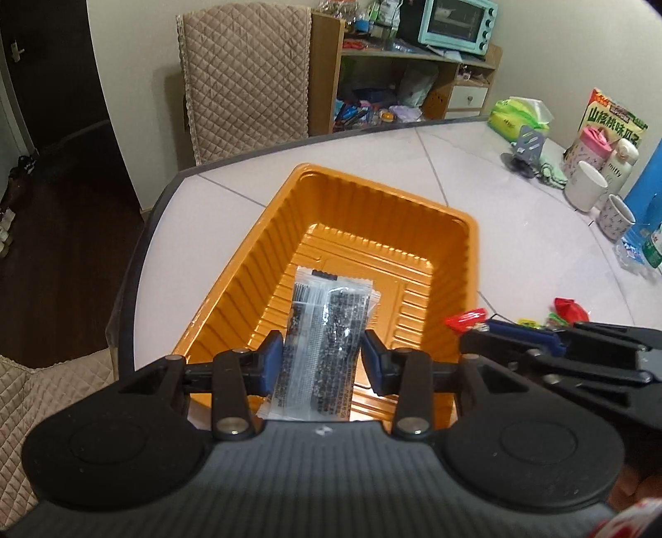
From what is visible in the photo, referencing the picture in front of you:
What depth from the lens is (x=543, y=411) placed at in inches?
2.11

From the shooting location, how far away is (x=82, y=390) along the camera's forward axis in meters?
0.474

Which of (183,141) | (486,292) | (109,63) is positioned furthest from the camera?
(183,141)

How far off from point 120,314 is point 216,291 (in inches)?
5.75

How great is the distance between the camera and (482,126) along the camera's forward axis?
2.140 feet

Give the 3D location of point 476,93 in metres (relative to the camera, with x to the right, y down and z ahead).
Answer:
(0.710, -0.784, 1.157)

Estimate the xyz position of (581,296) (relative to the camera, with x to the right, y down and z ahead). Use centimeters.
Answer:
(39.5, 5.3, 34.7)

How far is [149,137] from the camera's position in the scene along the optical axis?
105.1 centimetres

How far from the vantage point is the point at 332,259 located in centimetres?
34.3

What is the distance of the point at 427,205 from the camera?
0.320 meters

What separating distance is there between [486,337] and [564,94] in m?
1.365

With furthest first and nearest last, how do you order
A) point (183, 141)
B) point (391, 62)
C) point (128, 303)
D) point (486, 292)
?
point (391, 62), point (183, 141), point (486, 292), point (128, 303)

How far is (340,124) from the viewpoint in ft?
3.427

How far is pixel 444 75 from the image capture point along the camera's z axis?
1068mm

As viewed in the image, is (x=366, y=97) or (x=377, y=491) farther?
(x=366, y=97)

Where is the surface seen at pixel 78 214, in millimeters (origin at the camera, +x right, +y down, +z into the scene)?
(-1403, -271, 1340)

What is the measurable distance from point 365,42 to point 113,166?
169.1 centimetres

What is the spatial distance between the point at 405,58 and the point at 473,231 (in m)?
1.296

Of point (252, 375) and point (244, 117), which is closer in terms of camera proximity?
point (252, 375)

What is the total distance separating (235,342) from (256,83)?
3.007ft

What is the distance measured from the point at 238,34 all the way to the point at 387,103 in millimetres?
728

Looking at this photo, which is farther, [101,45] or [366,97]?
[366,97]

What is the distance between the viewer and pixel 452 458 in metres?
0.047
